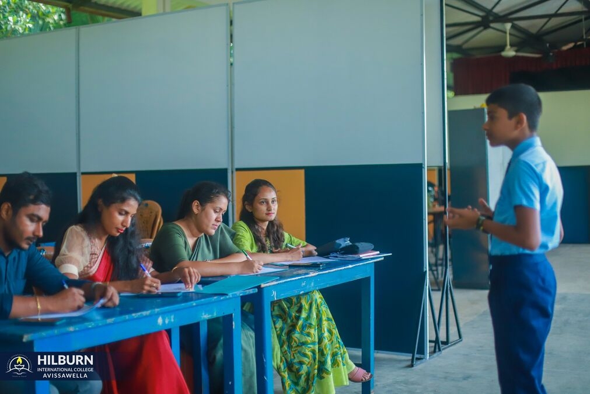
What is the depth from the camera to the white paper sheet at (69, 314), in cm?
202.5
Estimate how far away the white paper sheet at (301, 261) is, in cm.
343.4
